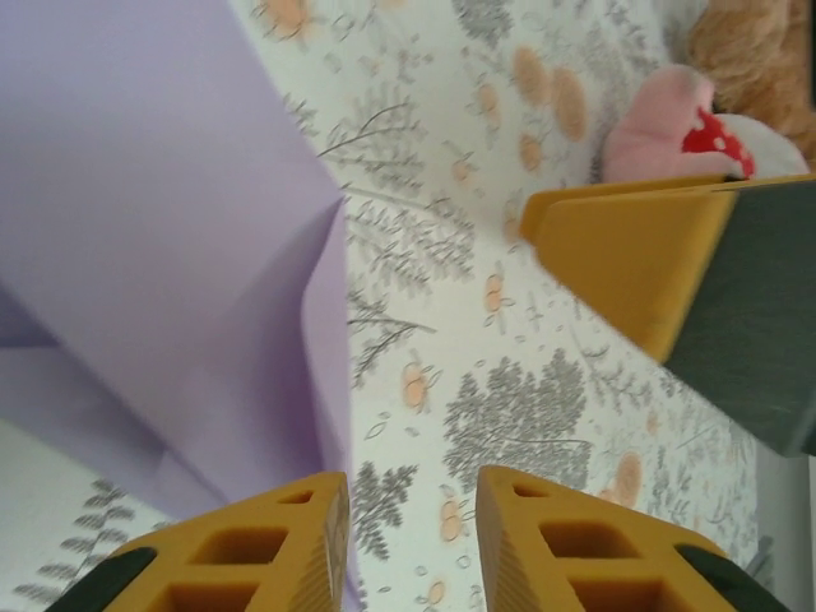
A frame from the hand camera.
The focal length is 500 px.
Q: Would taping a card over the left half of the image leave the red polka-dot dress located at (709, 134) mostly uncovered?
[a] yes [b] no
A: a
Q: If the camera pans steadily, which direction, left or right, makes the red polka-dot dress located at (709, 134) drop out of view soonest?
[a] left [b] right
A: a
